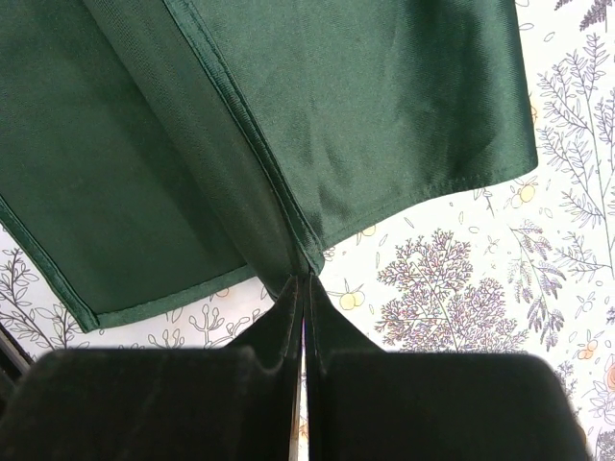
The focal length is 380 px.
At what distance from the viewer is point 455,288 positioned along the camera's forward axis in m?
0.23

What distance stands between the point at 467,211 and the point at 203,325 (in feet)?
0.52

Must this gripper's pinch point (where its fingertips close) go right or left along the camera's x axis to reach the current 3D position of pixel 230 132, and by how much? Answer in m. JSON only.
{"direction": "left", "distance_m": 0.030}

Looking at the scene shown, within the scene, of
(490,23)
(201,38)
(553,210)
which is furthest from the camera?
(553,210)

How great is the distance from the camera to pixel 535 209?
0.726 ft

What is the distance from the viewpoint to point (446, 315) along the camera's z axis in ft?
0.76

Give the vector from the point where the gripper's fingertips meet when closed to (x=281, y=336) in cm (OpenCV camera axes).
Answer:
(-0.5, 0.4, -6.4)

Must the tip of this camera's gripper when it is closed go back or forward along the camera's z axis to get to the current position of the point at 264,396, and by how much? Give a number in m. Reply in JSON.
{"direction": "back", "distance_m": 0.104}

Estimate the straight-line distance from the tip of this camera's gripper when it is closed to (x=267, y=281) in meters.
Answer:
0.03

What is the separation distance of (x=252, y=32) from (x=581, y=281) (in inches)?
9.97

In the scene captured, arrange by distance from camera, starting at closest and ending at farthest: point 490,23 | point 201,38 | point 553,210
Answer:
point 201,38
point 490,23
point 553,210

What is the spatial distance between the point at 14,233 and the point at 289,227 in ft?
0.40

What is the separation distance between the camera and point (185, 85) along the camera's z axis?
14.5 cm

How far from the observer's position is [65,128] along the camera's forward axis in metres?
0.16

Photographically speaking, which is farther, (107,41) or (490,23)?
(490,23)

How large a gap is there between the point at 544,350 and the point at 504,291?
0.218 ft

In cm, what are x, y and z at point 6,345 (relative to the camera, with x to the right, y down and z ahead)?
(-14.6, 5.4, 18.1)

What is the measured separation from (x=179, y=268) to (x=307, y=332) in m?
0.11

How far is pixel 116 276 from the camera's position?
18.1 centimetres

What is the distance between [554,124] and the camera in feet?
0.67

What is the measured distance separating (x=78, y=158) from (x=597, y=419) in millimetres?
403

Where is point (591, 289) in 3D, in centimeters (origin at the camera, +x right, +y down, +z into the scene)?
(19.2, 3.7, 25.3)

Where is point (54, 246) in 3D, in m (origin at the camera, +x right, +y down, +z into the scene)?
(-0.116, 0.005, 0.170)

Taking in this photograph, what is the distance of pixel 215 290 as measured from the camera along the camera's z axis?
194mm

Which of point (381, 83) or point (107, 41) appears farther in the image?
point (381, 83)

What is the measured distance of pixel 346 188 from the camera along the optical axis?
0.19 meters

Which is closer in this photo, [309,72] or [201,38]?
[201,38]
